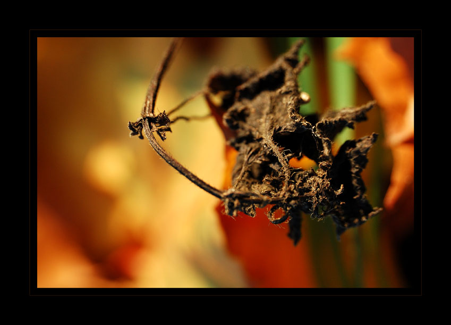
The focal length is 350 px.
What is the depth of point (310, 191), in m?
0.10
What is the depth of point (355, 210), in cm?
11.0
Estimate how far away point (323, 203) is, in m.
0.10
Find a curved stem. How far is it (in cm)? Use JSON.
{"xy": [178, 164], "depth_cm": 9.2}
